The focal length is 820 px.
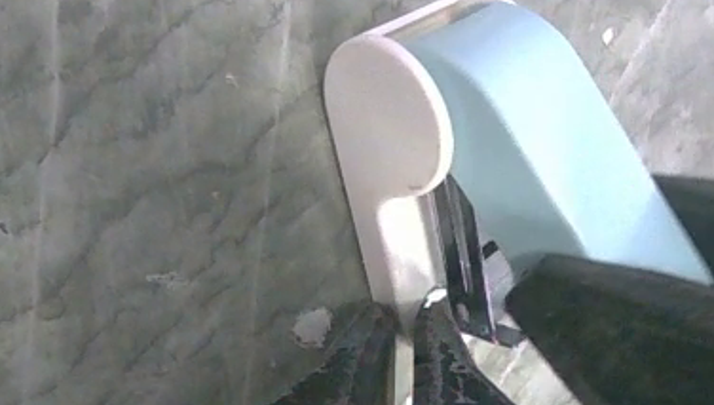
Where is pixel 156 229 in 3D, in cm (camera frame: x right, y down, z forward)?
(-2.8, 0.4, 12.0)

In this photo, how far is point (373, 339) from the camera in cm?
12.2

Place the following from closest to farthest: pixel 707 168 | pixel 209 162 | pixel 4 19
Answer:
pixel 4 19 → pixel 209 162 → pixel 707 168

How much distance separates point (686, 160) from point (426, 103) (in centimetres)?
13.5

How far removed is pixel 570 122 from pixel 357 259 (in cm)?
4.8

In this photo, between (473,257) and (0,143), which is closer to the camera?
(0,143)

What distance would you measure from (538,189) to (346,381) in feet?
0.12

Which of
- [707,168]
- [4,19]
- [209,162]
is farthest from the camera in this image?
[707,168]

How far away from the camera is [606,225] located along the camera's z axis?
11.5 cm

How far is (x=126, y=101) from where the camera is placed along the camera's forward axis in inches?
4.46

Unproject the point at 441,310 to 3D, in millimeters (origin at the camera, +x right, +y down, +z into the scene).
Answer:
(14, 18, 133)

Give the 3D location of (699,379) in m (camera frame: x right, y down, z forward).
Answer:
(0.042, 0.022, 0.097)

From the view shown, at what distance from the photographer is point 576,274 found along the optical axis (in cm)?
11.0

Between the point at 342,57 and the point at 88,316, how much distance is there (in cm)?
5.2

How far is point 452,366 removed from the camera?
10.8cm

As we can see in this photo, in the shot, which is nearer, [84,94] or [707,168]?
[84,94]

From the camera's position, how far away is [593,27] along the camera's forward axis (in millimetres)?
181

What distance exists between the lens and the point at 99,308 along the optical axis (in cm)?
11.6

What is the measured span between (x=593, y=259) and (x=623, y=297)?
0.01 m

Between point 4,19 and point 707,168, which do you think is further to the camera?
point 707,168

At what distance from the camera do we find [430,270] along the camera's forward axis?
14.3 centimetres

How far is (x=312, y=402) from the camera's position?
9.6cm
